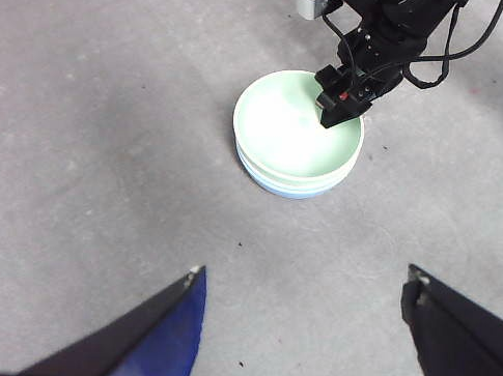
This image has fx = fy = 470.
To line the gripper up with the pale green bowl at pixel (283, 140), it needs to move 1.0 inches to the left.
